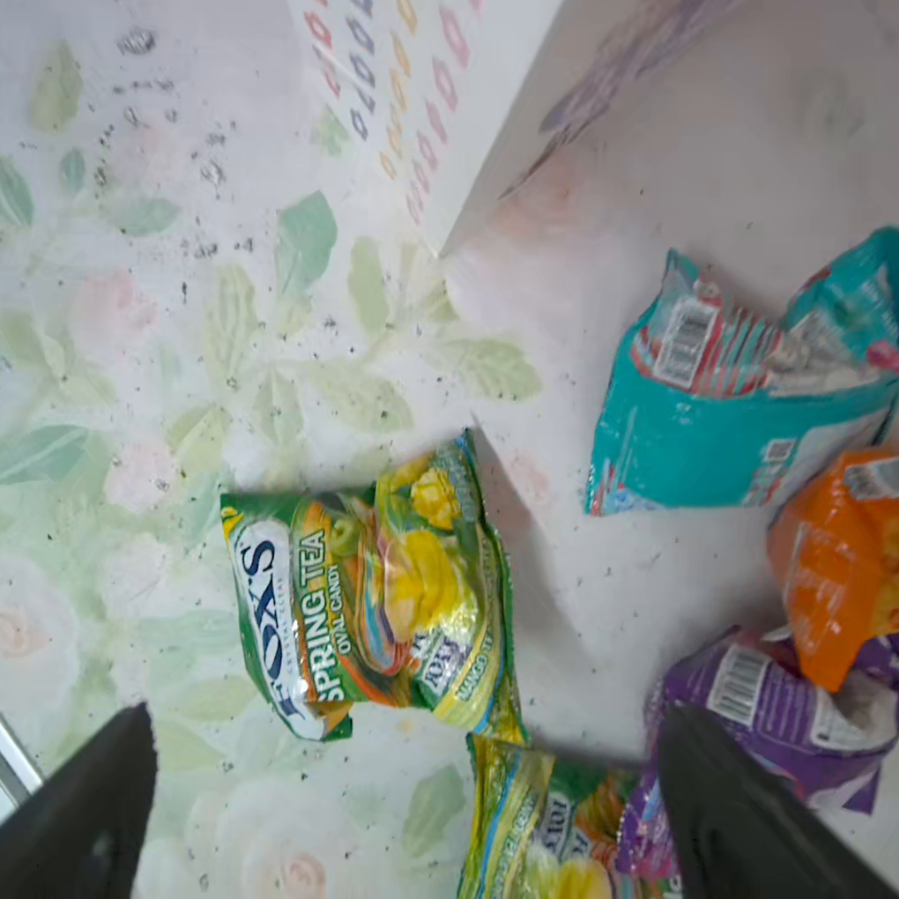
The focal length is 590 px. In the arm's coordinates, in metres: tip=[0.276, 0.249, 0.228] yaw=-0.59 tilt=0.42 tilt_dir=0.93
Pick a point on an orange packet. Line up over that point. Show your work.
Orange packet: pixel (897, 540)
Where the gripper would land: (392, 499)
Offset right in the picture ≈ 0.224 m
Offset up in the picture ≈ -0.014 m
Picture right, in the arm's axes = (cos(yaw), sin(yaw)) = (cos(-0.59), sin(-0.59)) = (0.831, -0.556)
Picture up, in the arm's axes = (-sin(yaw), cos(yaw)) = (0.556, 0.831)
Move = offset right · picture right + offset up · picture up = 0.224 · (0.831, -0.556) + (-0.014) · (0.556, 0.831) = (0.178, -0.136) m
New position = tip + move = (0.276, 0.249) + (0.178, -0.136) = (0.454, 0.113) m
Length of the move = √(0.178² + (-0.136)²) = 0.224 m
Lined up to begin with (within 0.02 m)? 0.224 ≥ 0.02, so no
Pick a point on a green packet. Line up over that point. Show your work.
Green packet: pixel (375, 599)
Where the gripper would land: (392, 499)
Offset right in the picture ≈ -0.008 m
Offset up in the picture ≈ -0.033 m
Picture right, in the arm's axes = (cos(yaw), sin(yaw)) = (cos(-0.59), sin(-0.59)) = (0.831, -0.556)
Picture up, in the arm's axes = (-sin(yaw), cos(yaw)) = (0.556, 0.831)
Move = offset right · picture right + offset up · picture up = -0.008 · (0.831, -0.556) + (-0.033) · (0.556, 0.831) = (-0.025, -0.023) m
New position = tip + move = (0.276, 0.249) + (-0.025, -0.023) = (0.251, 0.226) m
Length of the move = √((-0.025)² + (-0.023)²) = 0.034 m
Lined up to begin with (within 0.02 m)? 0.034 ≥ 0.02, so no
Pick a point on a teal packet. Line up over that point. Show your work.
Teal packet: pixel (739, 397)
Where the gripper would land: (392, 499)
Offset right in the picture ≈ 0.148 m
Offset up in the picture ≈ 0.045 m
Picture right, in the arm's axes = (cos(yaw), sin(yaw)) = (cos(-0.59), sin(-0.59)) = (0.831, -0.556)
Picture up, in the arm's axes = (-sin(yaw), cos(yaw)) = (0.556, 0.831)
Move = offset right · picture right + offset up · picture up = 0.148 · (0.831, -0.556) + 0.045 · (0.556, 0.831) = (0.148, -0.045) m
New position = tip + move = (0.276, 0.249) + (0.148, -0.045) = (0.424, 0.204) m
Length of the move = √(0.148² + (-0.045)²) = 0.155 m
Lined up to begin with (within 0.02 m)? 0.155 ≥ 0.02, so no
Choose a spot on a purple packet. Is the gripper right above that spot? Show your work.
Purple packet: pixel (821, 739)
Where the gripper would land: (392, 499)
Offset right in the picture ≈ 0.180 m
Offset up in the picture ≈ -0.089 m
Picture right, in the arm's axes = (cos(yaw), sin(yaw)) = (cos(-0.59), sin(-0.59)) = (0.831, -0.556)
Picture up, in the arm's axes = (-sin(yaw), cos(yaw)) = (0.556, 0.831)
Move = offset right · picture right + offset up · picture up = 0.180 · (0.831, -0.556) + (-0.089) · (0.556, 0.831) = (0.100, -0.174) m
New position = tip + move = (0.276, 0.249) + (0.100, -0.174) = (0.376, 0.075) m
Length of the move = √(0.100² + (-0.174)²) = 0.201 m
Lined up (within 0.02 m)? 0.201 ≥ 0.02, so no
